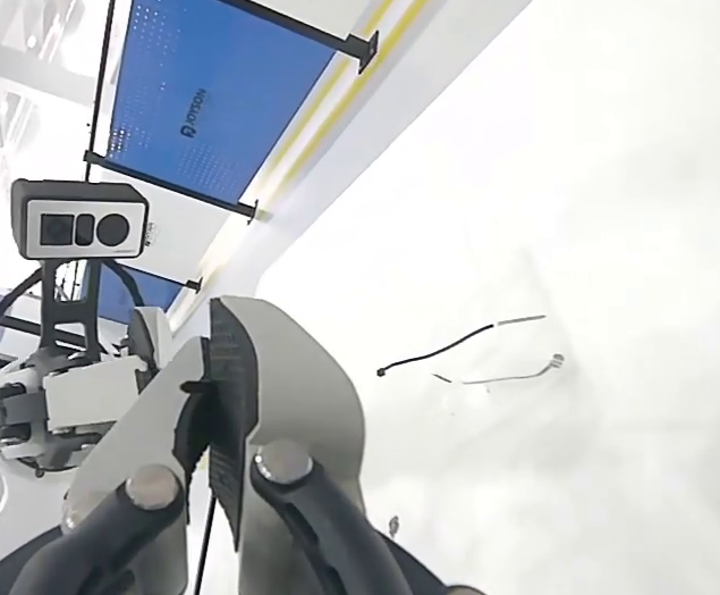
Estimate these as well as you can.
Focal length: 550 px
The point at x=609, y=83 has a depth from the camera of 32.6 centimeters.
The z-distance from the camera to the point at x=446, y=97 is 49.6 centimeters.
In camera coordinates, the point at x=172, y=266 has a depth of 305.9 centimeters.
The photo places the point at x=455, y=509 at a depth of 34.3 centimeters.
